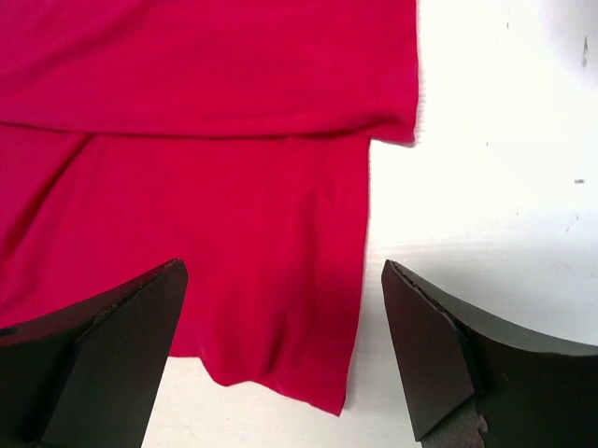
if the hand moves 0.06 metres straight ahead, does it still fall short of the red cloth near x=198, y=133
yep
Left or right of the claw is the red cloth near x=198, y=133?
left
